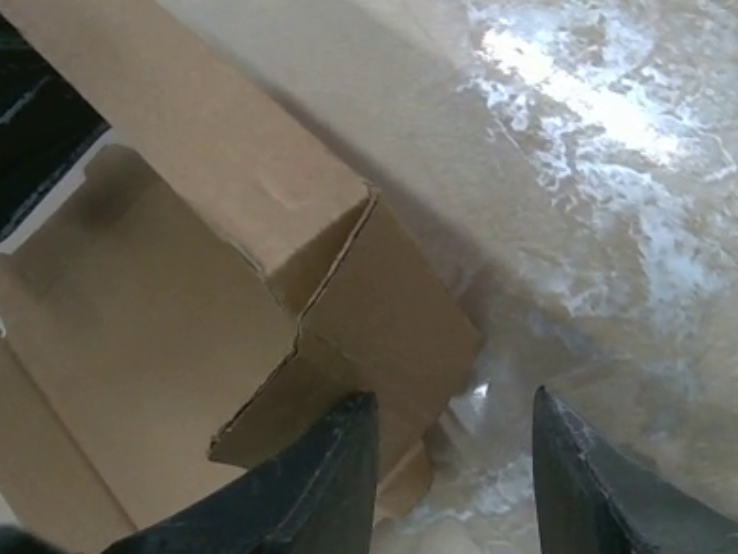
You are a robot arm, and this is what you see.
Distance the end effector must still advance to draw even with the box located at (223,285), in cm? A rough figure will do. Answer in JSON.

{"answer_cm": 7}

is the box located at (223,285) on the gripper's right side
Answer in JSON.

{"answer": false}

